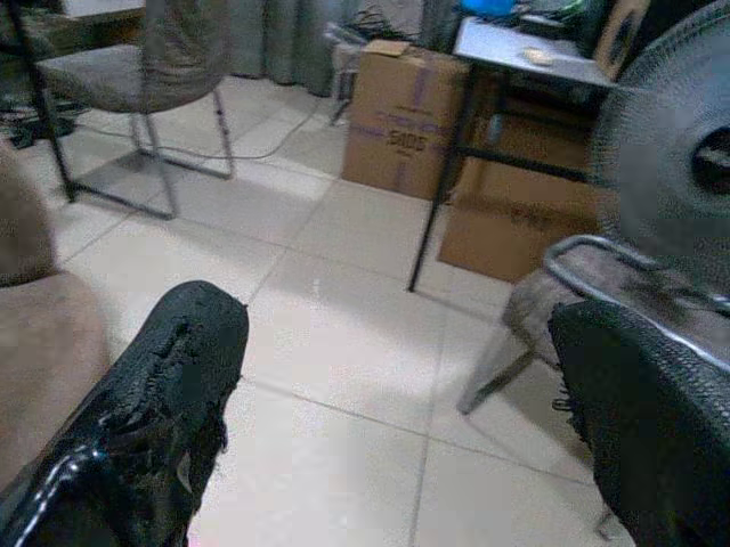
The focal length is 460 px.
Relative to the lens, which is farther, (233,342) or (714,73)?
(714,73)

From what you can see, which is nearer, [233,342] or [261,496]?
[233,342]

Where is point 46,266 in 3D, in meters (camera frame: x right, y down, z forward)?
(-0.513, -0.009, 0.754)

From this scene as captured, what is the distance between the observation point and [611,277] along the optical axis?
0.853 m

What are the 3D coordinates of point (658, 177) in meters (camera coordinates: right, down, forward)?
(0.453, -0.144, 0.702)

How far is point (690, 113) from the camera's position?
0.661 meters

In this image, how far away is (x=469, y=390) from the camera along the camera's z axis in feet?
3.297

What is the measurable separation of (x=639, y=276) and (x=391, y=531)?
0.663m

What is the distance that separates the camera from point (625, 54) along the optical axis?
90.8 cm

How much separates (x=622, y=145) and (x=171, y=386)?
860 mm

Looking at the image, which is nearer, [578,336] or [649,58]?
[578,336]

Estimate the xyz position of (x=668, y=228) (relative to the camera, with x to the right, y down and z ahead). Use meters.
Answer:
(0.479, -0.067, 0.717)

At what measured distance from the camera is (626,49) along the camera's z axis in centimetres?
90.6

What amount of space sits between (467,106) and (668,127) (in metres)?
0.462

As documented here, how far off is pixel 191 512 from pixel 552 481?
1.047m

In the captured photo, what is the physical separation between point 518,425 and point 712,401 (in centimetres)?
107.7

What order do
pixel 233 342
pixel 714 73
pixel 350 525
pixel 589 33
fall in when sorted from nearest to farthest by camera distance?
pixel 233 342
pixel 714 73
pixel 350 525
pixel 589 33

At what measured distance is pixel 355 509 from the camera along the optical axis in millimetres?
854

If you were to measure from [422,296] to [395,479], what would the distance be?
0.565m

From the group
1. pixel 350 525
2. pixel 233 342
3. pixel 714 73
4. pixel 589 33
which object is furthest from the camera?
pixel 589 33

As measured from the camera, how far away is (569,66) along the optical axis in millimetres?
1021

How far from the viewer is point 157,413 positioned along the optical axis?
0.204 feet

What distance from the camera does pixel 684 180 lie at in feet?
2.200
